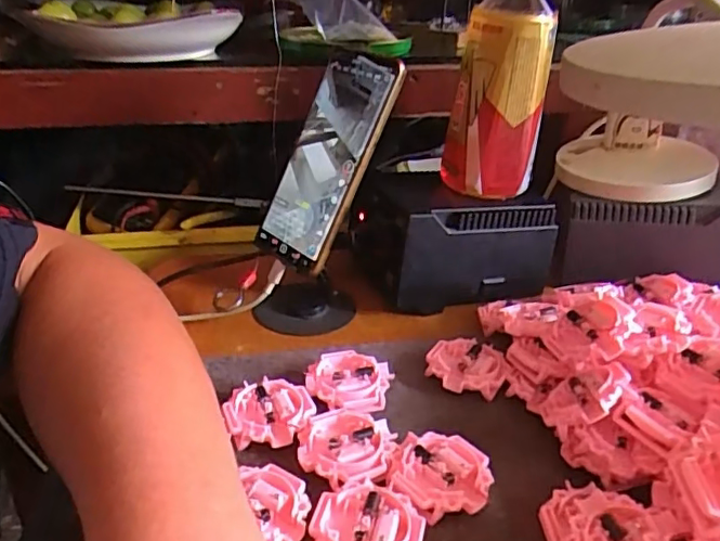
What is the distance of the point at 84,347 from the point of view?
252 mm

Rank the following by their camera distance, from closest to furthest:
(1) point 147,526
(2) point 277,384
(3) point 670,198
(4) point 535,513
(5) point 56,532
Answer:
(1) point 147,526 → (4) point 535,513 → (2) point 277,384 → (3) point 670,198 → (5) point 56,532

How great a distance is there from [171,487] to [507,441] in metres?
0.230

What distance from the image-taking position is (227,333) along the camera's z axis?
472 mm

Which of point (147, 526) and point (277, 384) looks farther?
point (277, 384)

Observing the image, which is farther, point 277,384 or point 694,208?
point 694,208

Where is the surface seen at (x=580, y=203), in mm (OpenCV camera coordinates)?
(188, -57, 530)

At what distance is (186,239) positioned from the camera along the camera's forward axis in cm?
60.3

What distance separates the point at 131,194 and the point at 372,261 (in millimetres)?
267

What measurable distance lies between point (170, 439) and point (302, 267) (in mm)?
232

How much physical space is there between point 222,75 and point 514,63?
0.248 meters

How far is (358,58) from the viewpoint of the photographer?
17.71 inches

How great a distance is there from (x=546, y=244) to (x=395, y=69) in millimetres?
198

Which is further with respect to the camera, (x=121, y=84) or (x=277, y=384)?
(x=121, y=84)

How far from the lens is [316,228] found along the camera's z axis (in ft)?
1.448

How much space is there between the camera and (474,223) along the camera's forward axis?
1.601 feet

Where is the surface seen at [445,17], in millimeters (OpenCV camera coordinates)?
(93, -275, 665)

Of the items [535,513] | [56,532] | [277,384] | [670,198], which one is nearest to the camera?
[535,513]

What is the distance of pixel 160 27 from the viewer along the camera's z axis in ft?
1.542

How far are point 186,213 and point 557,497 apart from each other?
1.546 feet

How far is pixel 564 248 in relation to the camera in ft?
1.731

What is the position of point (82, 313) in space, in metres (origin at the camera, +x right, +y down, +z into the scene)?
(-0.121, 0.019, 0.263)

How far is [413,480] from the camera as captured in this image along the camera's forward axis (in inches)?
12.99
